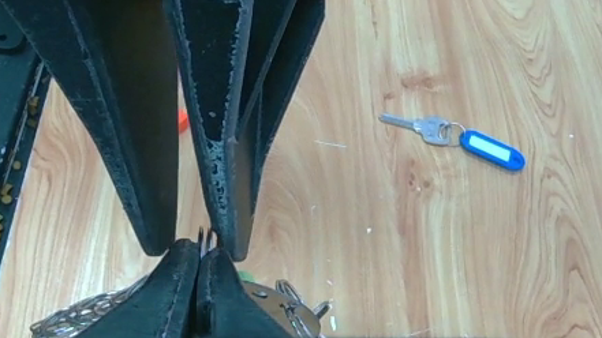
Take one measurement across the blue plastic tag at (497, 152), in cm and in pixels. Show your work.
True size ≈ 4.8 cm
Endpoints: (462, 136), (523, 164)
Size in the image = sqrt((523 - 462)^2 + (164 - 136)^2) = 67 px
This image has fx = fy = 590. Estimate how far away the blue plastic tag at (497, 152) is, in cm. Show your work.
Depth = focal length * true size / size in the image = 590 * 4.8 / 67 = 42.3 cm
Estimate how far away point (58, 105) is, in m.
0.432
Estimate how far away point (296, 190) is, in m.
0.408
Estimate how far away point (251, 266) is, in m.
0.379
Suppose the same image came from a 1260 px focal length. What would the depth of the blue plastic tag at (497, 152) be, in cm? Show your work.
Depth = focal length * true size / size in the image = 1260 * 4.8 / 67 = 90.3 cm
